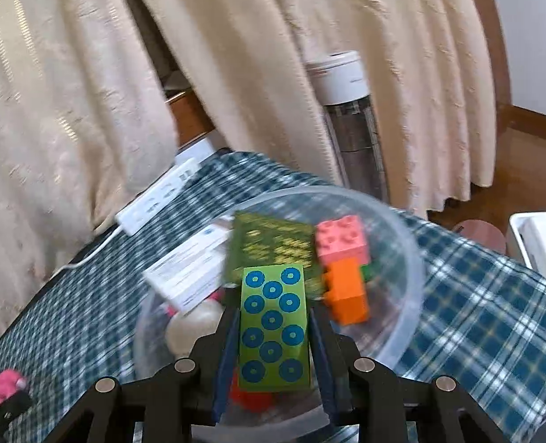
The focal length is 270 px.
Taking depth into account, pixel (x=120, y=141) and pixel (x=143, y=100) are 79 millimeters apart.
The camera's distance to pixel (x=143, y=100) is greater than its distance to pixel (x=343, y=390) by 325 millimeters.
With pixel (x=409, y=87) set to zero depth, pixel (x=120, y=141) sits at -271 millimeters.
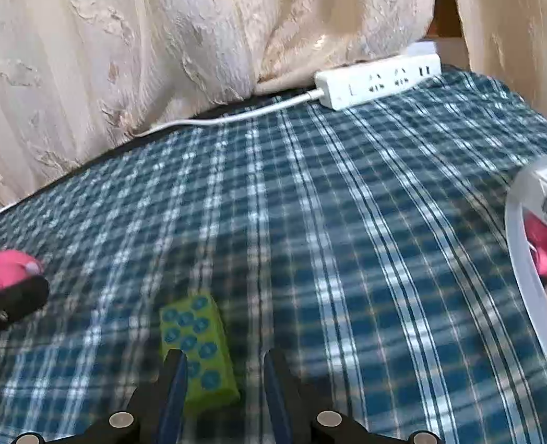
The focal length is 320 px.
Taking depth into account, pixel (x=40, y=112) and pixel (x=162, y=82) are 226 millimeters apart.
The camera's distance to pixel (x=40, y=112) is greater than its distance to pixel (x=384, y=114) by 87 millimeters.
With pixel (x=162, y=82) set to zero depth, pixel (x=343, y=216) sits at -192 millimeters.
